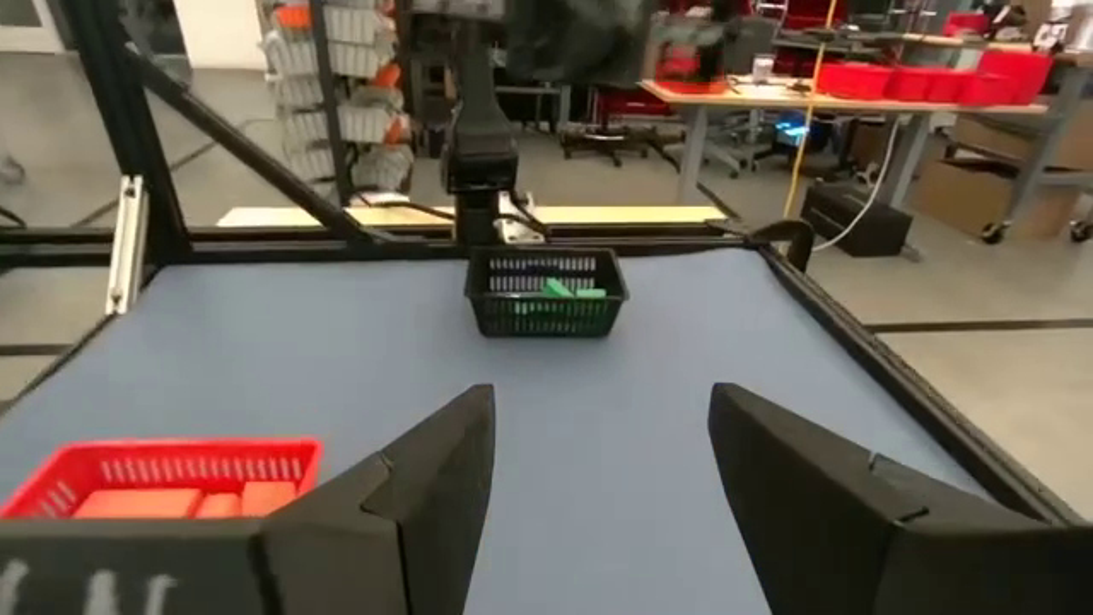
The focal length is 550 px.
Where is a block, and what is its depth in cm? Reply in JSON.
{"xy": [111, 503], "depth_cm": 30.6}
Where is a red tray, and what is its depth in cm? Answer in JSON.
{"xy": [210, 467], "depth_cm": 32.3}
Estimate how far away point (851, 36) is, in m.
3.120
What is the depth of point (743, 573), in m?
0.323
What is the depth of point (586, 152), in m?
3.967
